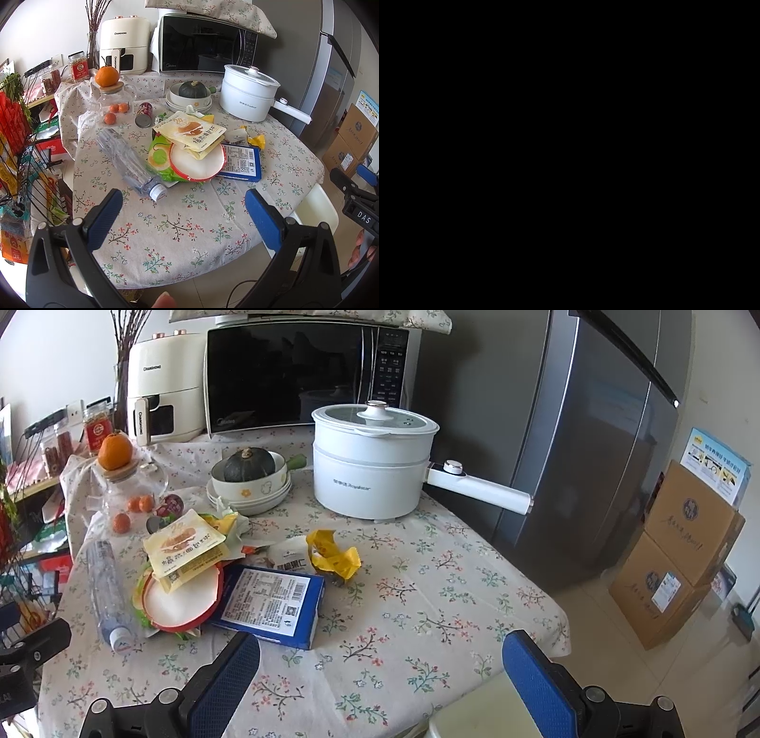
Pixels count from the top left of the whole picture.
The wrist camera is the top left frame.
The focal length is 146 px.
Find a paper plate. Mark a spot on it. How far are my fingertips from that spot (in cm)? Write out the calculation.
Where the fingertips would meet: at (183, 187), depth ≈ 13.1 cm
Paper plate: at (197, 163), depth ≈ 28.6 cm
Ahead = object depth - fingertip depth = 28.6 - 13.1 = 15.5 cm
Right of the fingertips ≈ 2.7 cm
Down from the fingertips ≈ -0.6 cm
Total distance = √(ahead² + right² + down²) = √(15.5² + 2.7² + (-0.6)²) = 15.7 cm
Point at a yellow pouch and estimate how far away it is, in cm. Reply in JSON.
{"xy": [189, 131], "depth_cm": 30.4}
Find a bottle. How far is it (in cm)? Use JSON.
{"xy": [129, 158], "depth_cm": 27.6}
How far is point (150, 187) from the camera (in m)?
0.25
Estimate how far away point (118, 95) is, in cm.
41.2
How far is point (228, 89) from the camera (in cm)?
48.9
